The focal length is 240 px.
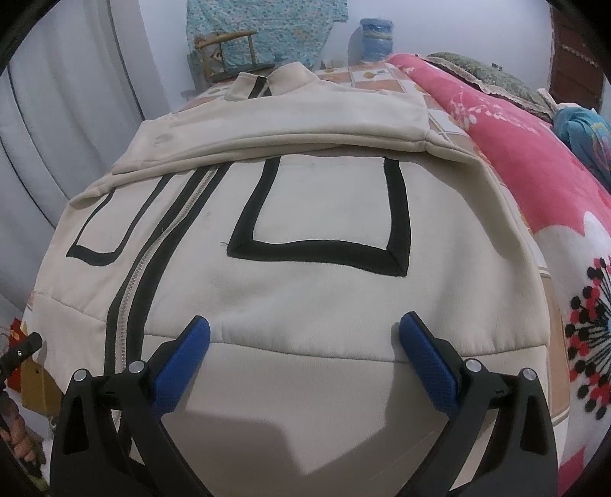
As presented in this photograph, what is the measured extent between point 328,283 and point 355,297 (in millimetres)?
16

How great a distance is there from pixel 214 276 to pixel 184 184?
133mm

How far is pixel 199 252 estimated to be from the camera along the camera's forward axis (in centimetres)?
14.4

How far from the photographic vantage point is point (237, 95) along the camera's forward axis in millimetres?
340

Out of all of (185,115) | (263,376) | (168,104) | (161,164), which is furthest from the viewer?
(168,104)

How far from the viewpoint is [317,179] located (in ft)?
0.599

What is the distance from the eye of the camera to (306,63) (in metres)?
1.473

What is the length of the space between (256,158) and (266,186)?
54 millimetres

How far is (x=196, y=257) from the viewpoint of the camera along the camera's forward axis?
14.1 centimetres

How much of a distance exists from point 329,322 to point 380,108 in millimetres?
254

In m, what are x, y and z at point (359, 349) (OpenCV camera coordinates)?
(0.026, 0.045, 0.101)

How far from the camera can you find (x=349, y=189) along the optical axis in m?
0.170

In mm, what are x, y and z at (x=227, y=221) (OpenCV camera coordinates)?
(-55, -22, 162)

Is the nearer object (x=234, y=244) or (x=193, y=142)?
(x=234, y=244)

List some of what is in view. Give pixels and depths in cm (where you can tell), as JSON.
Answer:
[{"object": "zipper", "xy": [126, 301], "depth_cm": 12.1}, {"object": "pink floral blanket", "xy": [535, 184]}]

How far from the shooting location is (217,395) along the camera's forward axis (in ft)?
0.306

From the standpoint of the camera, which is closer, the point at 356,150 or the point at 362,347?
the point at 362,347

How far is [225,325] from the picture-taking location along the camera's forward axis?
0.113 meters
